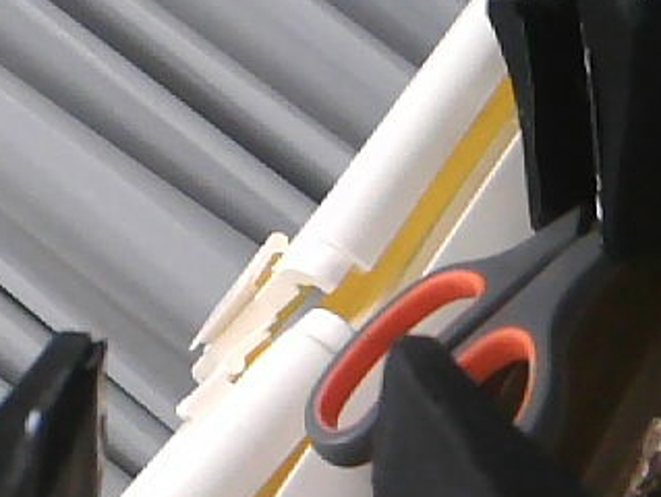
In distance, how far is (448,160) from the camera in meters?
0.38

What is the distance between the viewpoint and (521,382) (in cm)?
26.4

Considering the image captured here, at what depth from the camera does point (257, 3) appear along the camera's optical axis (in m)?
1.01

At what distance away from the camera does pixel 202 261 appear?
873 millimetres

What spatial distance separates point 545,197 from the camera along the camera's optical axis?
0.30 m

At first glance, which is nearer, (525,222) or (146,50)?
(525,222)

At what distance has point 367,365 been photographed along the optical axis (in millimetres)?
308

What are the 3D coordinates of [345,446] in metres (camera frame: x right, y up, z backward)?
(0.003, -0.051, -0.280)

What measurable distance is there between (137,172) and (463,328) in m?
0.64

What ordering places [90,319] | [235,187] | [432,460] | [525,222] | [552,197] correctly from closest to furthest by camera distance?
[432,460], [552,197], [525,222], [90,319], [235,187]

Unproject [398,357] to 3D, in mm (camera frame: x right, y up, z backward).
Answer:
(7, -11, -107)

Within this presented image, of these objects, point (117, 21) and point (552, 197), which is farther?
point (117, 21)

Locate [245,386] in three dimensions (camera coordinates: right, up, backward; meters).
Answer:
(-0.028, -0.045, -0.342)

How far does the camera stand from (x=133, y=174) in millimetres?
873

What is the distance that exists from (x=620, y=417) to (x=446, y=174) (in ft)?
0.41

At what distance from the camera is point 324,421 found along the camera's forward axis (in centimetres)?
29.8

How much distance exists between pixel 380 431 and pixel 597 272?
0.17 metres

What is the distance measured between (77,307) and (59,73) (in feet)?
0.74

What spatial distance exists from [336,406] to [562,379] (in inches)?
3.22

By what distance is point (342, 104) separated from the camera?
3.322 feet

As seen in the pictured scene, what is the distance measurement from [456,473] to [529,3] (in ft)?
0.71

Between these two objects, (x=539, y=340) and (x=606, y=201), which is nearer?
(x=539, y=340)

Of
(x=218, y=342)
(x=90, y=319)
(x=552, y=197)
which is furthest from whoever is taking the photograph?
(x=90, y=319)
